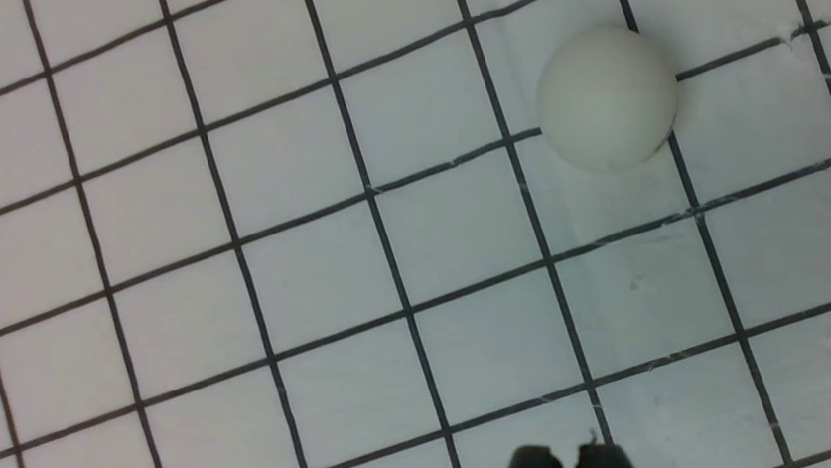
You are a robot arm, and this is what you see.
Does a 7 centimetres opening suffice to grasp the plain ball across its width? Yes or no? Yes.
The plain ball — depth in cm? Round it. Spell it out. Twenty-five centimetres.
